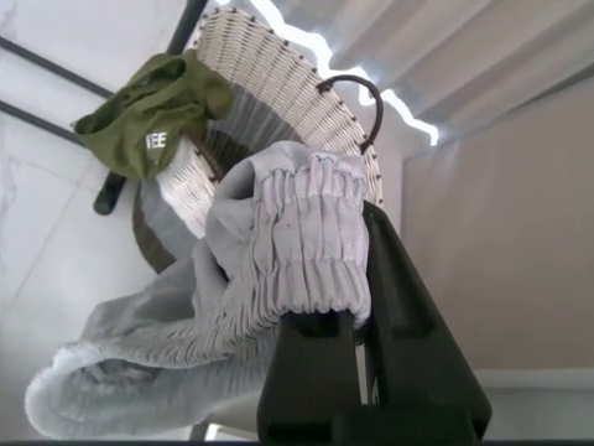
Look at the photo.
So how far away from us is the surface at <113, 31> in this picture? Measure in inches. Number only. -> 40.8
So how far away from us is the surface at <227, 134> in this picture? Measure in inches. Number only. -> 36.7
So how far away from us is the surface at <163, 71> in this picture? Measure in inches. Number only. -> 19.6
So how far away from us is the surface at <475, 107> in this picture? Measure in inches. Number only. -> 57.6
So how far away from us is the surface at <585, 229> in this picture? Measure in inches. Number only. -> 36.6
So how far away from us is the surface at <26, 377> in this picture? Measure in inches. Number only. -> 29.5
